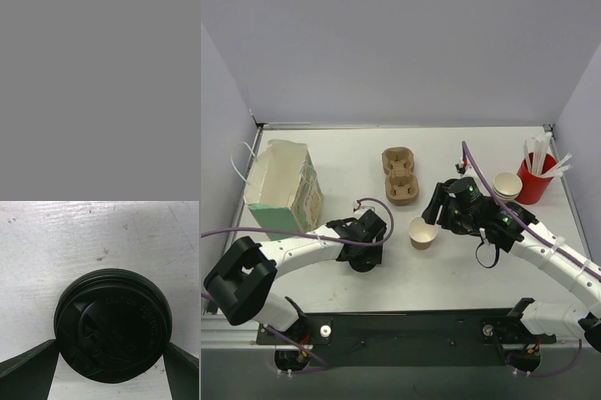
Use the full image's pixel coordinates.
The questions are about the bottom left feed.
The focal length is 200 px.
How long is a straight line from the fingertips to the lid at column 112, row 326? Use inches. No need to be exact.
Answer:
1 inch
